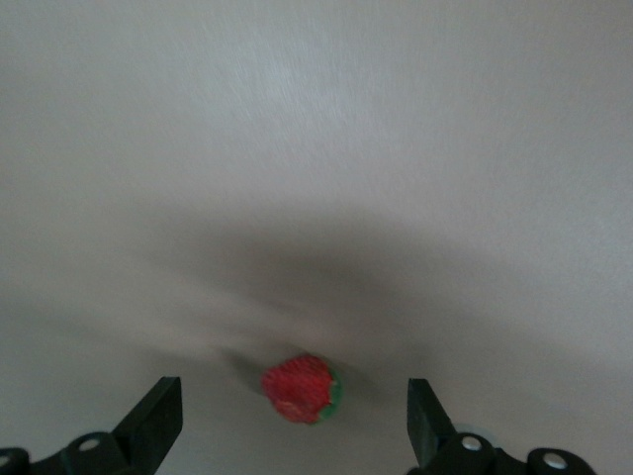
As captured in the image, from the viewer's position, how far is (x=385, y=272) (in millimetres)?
194

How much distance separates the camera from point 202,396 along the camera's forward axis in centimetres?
20.5

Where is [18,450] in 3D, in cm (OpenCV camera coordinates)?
(-7.9, 5.5, 10.0)

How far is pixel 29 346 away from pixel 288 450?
14.9 centimetres

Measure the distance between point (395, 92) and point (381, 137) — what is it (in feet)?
0.070

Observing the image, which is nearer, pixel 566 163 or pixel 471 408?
pixel 566 163

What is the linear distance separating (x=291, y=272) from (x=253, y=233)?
2.7 centimetres

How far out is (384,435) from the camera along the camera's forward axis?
209 mm

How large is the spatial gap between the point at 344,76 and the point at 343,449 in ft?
0.638

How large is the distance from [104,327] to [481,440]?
18.3 cm

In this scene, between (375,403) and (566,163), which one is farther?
(375,403)

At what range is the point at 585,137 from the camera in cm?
18.2

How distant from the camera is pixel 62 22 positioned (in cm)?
17.4

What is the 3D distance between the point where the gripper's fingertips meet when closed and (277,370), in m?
0.030

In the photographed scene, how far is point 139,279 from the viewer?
0.636 feet

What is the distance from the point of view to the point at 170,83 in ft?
0.584

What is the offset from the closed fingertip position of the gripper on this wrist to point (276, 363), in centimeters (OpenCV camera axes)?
(-1.2, 0.2, 3.7)

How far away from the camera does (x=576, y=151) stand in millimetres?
183

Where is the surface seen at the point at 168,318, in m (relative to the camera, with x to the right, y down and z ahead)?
(-0.078, 0.039, 0.197)

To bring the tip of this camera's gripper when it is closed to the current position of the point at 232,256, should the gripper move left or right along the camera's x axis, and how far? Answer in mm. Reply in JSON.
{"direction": "left", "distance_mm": 33}

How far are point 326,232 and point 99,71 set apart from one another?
130mm

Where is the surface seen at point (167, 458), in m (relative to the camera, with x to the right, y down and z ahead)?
(-0.084, 0.120, 0.211)

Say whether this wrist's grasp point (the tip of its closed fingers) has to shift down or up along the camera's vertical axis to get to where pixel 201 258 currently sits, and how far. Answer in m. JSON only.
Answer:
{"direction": "up", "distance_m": 0.054}

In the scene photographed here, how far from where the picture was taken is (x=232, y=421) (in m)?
0.207
